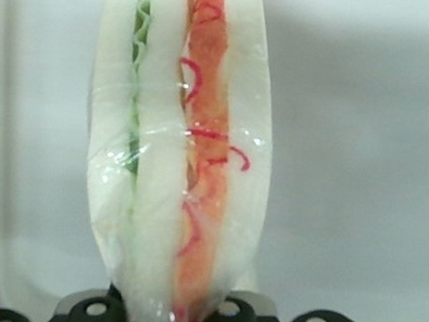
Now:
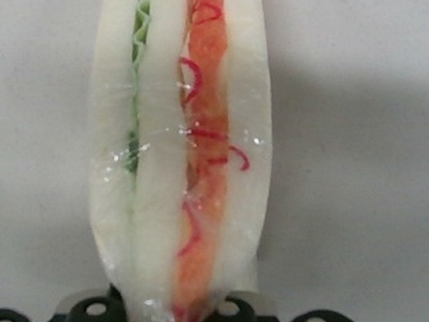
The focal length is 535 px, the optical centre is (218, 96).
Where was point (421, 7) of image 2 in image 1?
out of view
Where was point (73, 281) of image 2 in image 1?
[269, 254]
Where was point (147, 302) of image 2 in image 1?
moved
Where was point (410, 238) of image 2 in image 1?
out of view
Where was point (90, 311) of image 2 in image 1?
on the gripper
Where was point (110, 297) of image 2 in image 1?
on the gripper
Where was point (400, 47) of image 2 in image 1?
out of view
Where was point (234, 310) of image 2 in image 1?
on the gripper
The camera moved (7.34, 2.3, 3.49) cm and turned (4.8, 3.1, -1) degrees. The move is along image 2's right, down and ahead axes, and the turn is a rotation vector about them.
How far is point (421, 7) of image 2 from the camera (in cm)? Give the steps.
In image 1: out of view, so can't triangulate
Estimated depth ~ 20.7 cm
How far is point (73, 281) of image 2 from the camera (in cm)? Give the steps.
In image 1: (269, 254)
Lens distortion: small
With the camera's turn undone = (269, 254) rotated by (-4.8, -3.1, 1) degrees = (238, 304)
Shift in x = 238 - 73 = 165 px
Pixels from centre = 238 - 218 = 20 px
Depth = (focal length * move right - pixels from centre * move ahead) / shift = (535 * 7.34 - 20 * 3.49) / 165 = (3926.9 - 69.8) / 165 = 3857.1 / 165 = 23.4 cm
